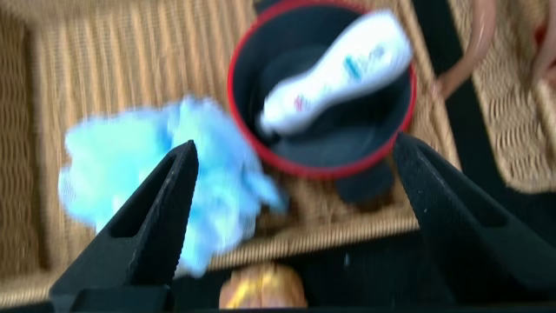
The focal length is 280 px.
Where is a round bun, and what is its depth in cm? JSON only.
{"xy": [263, 286], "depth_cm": 23.6}
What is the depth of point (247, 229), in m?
0.204
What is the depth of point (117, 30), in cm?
31.1
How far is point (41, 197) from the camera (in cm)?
28.9
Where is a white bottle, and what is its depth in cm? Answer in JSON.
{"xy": [366, 60], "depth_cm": 19.5}
